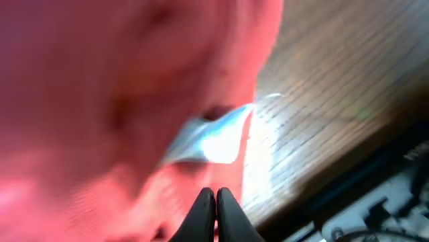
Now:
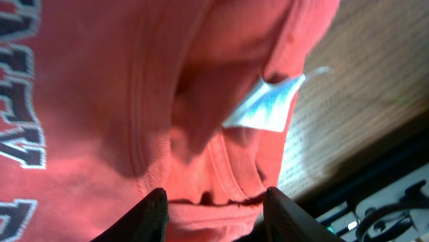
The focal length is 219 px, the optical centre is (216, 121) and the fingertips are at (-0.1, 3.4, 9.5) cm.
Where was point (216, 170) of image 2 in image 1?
[166, 205]
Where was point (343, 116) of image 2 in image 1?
[305, 134]
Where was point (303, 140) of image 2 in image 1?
[267, 161]
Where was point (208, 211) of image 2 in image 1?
out of view
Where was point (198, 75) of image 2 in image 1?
[130, 107]
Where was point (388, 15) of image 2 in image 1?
[341, 34]
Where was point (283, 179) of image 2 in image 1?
[249, 202]
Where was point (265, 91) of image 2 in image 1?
[204, 127]
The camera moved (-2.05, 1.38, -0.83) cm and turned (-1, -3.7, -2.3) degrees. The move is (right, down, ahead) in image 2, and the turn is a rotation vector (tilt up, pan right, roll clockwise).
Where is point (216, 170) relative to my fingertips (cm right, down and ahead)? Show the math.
In image 1: (166, 205)
Lens distortion: small
Without the rotation = (166, 205) rotated by (1, 3.7, 2.3) degrees = (178, 198)
Disparity in x = 178 - 216 = -38 px
Pixels from centre = 178 - 216 = -38 px
Depth = (focal length × move right - pixels from centre × move ahead) / disparity = (219 × (-2.05) - (-38) × (-0.83)) / (-38) = (-448.95 - 31.54) / (-38) = -480.49 / (-38) = 12.6 cm
Right of the camera = (x - centre x) × depth / focal length = (216 - 216) × 12.6 / 219 = 0.0 cm
Down from the camera = (y - centre y) × depth / focal length = (170 - 121) × 12.6 / 219 = 2.8 cm
From the fingertips = (right, down, depth) - fingertips = (0.0, 2.8, 12.6) - (-0.1, 3.4, 9.5) = (0.1, -0.6, 3.1) cm
Between the fingers? no
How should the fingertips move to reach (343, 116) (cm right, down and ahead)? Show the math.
In image 1: (305, 134)
Lens distortion: small
Without the rotation = (305, 134) rotated by (1, 3.7, 2.3) degrees = (321, 134)
Disparity in x = 321 - 343 = -22 px
Pixels from centre = 321 - 216 = 105 px
Depth = (focal length × move right - pixels from centre × move ahead) / disparity = (219 × (-2.05) - 105 × (-0.83)) / (-22) = (-448.95 - (-87.15)) / (-22) = -361.8 / (-22) = 16.4 cm
Right of the camera = (x - centre x) × depth / focal length = (343 - 216) × 16.4 / 219 = 9.5 cm
Down from the camera = (y - centre y) × depth / focal length = (116 - 121) × 16.4 / 219 = -0.4 cm
From the fingertips = (right, down, depth) - fingertips = (9.5, -0.4, 16.4) - (-0.1, 3.4, 9.5) = (9.6, -3.8, 6.9) cm
Between the fingers? no
